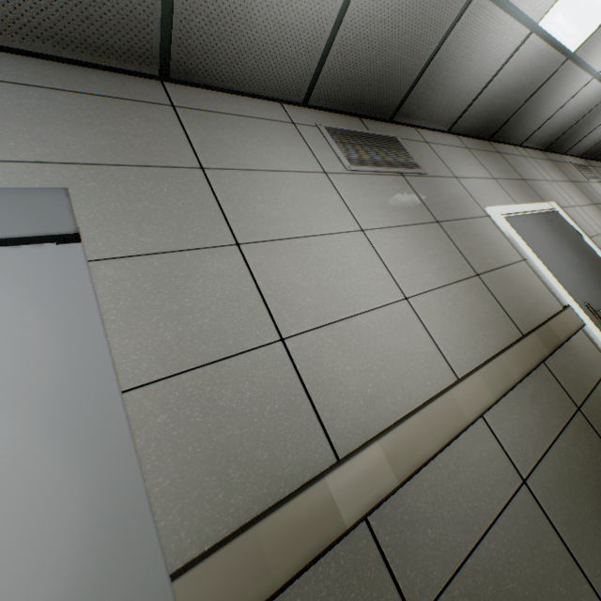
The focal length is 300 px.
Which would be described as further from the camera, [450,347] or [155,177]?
[450,347]

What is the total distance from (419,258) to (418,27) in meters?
1.69

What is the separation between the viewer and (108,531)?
0.68 meters

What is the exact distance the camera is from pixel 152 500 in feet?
2.64

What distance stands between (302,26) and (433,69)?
1340 mm

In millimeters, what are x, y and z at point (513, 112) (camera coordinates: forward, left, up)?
(3615, -2559, 2265)

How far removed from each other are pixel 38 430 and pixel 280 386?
2.22ft

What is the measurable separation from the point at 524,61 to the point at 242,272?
367 centimetres

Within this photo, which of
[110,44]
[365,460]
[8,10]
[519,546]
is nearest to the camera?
[365,460]

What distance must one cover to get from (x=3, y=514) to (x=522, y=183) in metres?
4.87

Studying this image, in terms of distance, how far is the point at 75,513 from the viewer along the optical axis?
2.21 feet

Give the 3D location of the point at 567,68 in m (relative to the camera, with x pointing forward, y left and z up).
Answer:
(3.33, -2.96, 2.58)

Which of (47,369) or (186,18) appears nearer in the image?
(47,369)

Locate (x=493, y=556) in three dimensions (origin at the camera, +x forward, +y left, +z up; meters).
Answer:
(1.12, -0.72, -0.95)

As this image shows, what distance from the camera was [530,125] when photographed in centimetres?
408

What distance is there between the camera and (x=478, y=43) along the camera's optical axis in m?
2.49

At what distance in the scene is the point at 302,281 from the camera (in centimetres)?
141

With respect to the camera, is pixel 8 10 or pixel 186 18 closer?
pixel 8 10

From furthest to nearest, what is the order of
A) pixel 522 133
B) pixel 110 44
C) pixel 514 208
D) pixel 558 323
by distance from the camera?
pixel 522 133
pixel 514 208
pixel 558 323
pixel 110 44

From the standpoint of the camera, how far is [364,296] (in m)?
1.53

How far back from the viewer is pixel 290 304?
1315mm

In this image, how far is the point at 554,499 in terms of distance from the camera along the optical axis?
138cm

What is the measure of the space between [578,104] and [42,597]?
21.5 feet
